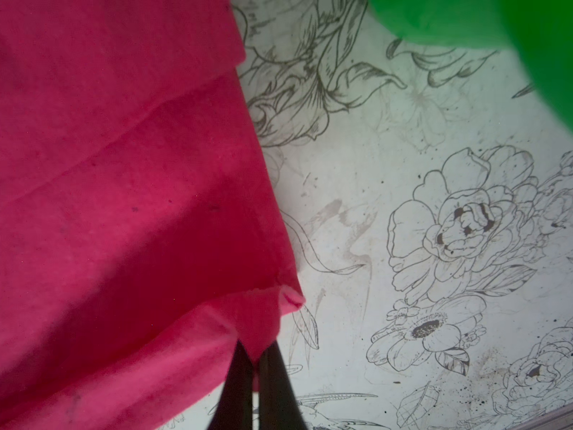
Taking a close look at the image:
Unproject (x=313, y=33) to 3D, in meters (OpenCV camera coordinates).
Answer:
(0.012, -0.078, 0.112)

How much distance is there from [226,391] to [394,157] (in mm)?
134

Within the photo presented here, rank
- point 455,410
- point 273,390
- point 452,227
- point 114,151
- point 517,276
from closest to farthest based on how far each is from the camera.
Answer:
point 273,390, point 114,151, point 452,227, point 517,276, point 455,410

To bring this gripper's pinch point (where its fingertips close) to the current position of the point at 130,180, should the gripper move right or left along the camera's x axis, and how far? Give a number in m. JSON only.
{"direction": "left", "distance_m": 0.061}

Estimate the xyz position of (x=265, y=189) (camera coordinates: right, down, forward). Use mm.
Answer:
(-12, -13, 129)

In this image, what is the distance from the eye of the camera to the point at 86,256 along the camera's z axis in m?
0.11

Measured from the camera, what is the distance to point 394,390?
228 mm

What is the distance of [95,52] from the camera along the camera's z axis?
83mm

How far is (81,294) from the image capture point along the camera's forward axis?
11.2 centimetres

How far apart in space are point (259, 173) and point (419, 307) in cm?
15.9

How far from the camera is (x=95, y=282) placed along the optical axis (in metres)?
0.11

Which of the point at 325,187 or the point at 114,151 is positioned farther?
the point at 325,187

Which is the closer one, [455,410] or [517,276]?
[517,276]

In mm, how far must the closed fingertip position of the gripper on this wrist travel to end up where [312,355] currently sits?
110

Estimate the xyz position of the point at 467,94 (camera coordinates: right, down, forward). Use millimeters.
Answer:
(97, -61, 142)

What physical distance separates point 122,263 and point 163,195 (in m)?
0.04

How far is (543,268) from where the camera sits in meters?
0.21

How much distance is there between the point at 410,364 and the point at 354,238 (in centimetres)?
13.4

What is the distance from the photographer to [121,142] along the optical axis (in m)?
0.10

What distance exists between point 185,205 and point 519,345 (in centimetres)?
30.9

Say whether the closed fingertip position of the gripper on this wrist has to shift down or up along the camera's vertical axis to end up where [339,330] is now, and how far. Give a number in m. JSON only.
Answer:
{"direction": "down", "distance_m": 0.030}

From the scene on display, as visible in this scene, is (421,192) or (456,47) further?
(421,192)

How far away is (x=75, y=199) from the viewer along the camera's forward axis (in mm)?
97

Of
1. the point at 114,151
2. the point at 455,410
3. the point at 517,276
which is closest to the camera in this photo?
the point at 114,151

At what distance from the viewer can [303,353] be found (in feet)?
0.61

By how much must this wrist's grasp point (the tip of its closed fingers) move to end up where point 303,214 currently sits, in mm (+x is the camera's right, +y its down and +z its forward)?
(19, -50, 49)

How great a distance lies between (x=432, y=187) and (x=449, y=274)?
0.07 meters
